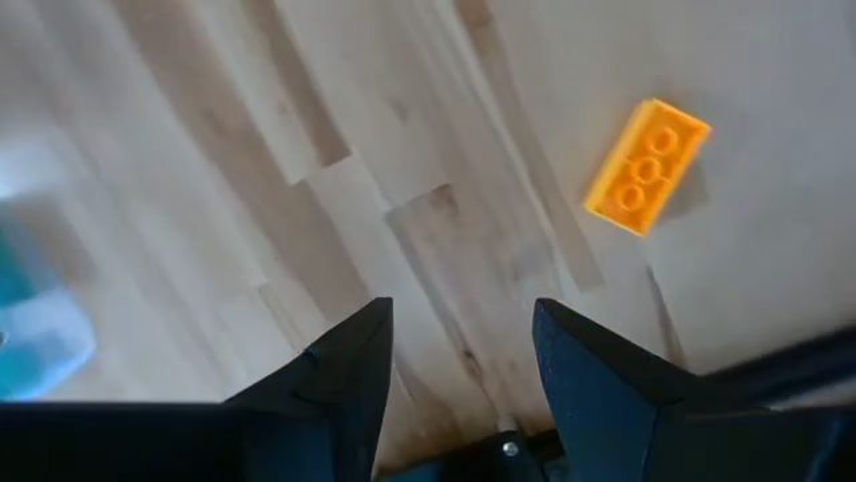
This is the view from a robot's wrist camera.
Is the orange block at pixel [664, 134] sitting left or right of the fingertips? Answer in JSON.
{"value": "right"}

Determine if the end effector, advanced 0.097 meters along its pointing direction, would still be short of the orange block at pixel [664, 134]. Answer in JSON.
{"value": true}

